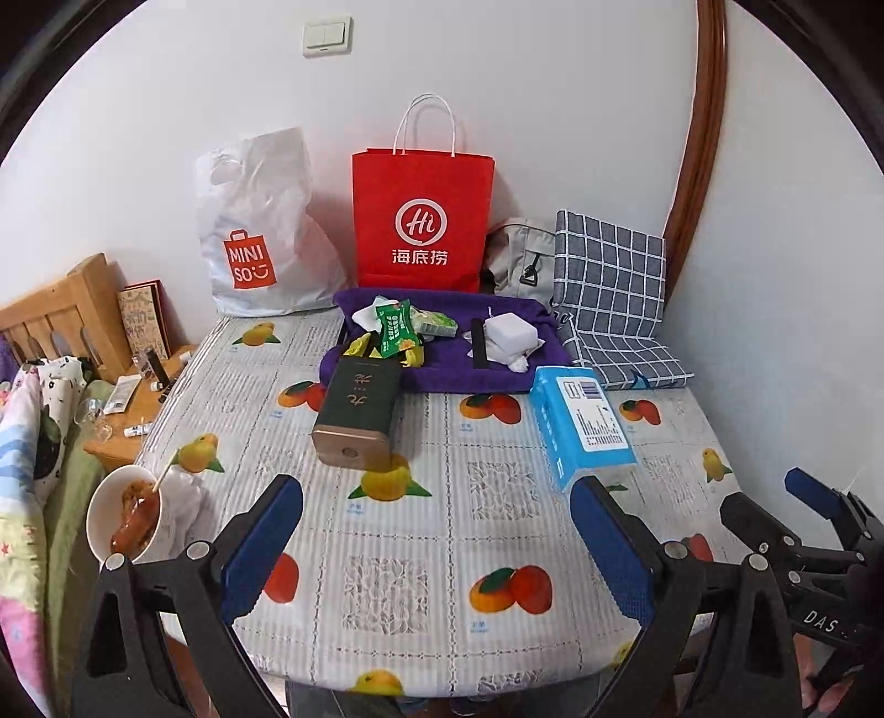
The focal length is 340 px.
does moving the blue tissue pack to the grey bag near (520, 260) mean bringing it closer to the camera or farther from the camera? farther
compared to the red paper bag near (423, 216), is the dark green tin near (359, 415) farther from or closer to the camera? closer
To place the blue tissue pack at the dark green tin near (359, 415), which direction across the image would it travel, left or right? left
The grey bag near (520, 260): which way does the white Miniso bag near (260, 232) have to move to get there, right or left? right
